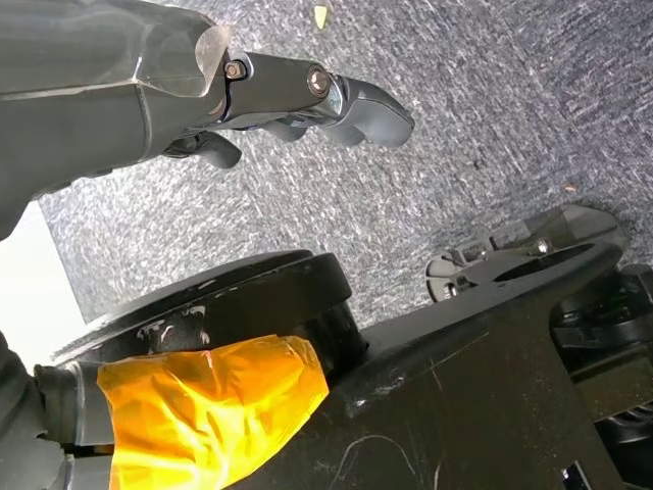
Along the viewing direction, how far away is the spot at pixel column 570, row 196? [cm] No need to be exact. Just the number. 100
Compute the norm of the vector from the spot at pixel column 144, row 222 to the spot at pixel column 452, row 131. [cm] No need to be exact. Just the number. 129
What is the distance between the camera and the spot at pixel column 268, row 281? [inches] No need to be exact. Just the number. 6
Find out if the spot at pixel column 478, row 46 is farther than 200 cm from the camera nope
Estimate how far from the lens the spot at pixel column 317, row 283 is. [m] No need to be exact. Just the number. 0.17
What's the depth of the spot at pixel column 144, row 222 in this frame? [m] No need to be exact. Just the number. 1.80
